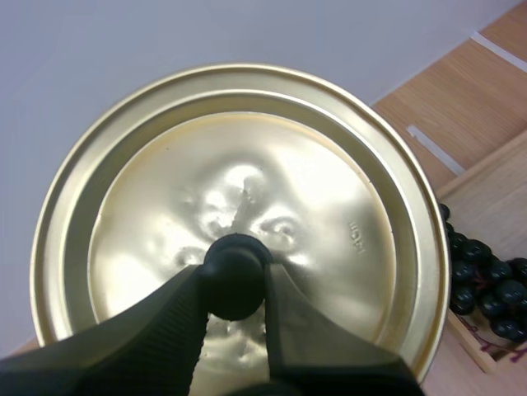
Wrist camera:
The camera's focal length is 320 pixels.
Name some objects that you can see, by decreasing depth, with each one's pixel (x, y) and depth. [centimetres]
1. wooden tray: [487, 203], 34.8 cm
2. black grape bunch: [489, 284], 28.6 cm

